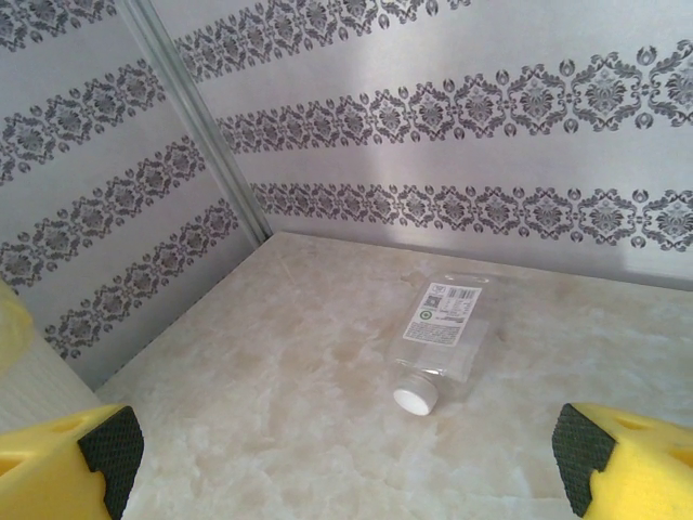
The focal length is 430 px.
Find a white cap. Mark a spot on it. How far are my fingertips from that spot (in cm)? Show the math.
Where the fingertips would meet: pixel (349, 425), depth ~ 9.3 cm
White cap: pixel (415, 392), depth ~ 39.3 cm
Ahead = object depth - fingertip depth = 39.3 - 9.3 = 30.0 cm
Right of the fingertips ~ 6.3 cm
Down from the fingertips ~ 8.3 cm
Distance = sqrt(ahead**2 + right**2 + down**2) = sqrt(30.0**2 + 6.3**2 + 8.3**2) = 31.8 cm
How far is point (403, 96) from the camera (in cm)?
50.4
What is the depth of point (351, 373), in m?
0.498
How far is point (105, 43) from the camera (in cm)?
64.6
